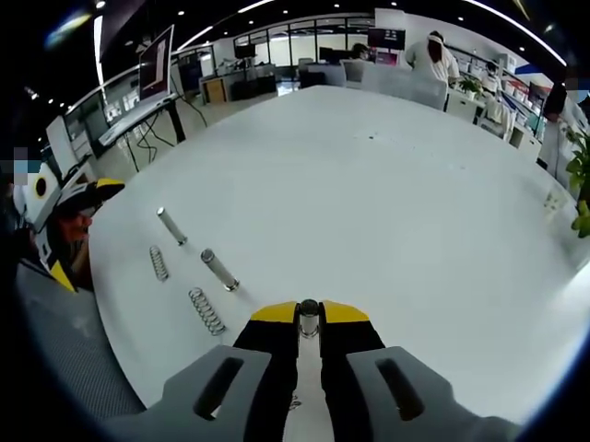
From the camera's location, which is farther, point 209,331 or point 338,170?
point 338,170

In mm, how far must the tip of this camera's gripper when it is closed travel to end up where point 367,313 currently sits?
66

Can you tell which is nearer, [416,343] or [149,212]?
[416,343]

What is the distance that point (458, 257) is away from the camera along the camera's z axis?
17.7cm

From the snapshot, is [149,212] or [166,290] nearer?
[166,290]

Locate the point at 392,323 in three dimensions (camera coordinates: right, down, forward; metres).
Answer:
(0.080, 0.096, 0.142)

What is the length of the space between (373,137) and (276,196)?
281 mm

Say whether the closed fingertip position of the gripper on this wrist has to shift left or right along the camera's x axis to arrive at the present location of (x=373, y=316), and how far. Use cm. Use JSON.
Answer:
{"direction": "right", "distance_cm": 6.0}

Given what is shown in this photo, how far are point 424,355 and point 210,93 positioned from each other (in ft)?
17.135

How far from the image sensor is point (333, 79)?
3112 millimetres

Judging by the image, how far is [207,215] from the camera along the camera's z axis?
0.835 feet

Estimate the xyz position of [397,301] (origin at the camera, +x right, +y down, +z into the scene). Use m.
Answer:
(0.090, 0.080, 0.156)

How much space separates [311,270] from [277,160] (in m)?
0.225

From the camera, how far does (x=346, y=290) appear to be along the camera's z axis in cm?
17.1

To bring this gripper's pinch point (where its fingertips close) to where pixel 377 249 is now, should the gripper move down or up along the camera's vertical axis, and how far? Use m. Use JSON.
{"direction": "up", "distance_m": 0.027}

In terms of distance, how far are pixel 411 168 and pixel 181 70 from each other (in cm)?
569.8

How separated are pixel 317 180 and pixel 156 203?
296 millimetres

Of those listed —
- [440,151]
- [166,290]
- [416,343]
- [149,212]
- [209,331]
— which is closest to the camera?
[416,343]

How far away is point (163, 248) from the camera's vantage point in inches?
8.57

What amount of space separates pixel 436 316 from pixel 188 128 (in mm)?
3436

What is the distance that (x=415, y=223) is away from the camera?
0.722 ft

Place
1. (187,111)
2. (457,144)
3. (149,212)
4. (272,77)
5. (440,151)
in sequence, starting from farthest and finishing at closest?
(272,77) > (187,111) > (457,144) > (440,151) > (149,212)

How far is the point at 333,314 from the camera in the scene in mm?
95

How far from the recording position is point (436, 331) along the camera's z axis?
12.6 centimetres

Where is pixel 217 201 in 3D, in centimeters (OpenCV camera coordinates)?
(-12.9, -2.4, 27.5)

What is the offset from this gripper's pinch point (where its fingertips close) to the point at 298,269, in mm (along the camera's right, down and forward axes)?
(-8, -9, 66)

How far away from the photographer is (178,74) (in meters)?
3.119
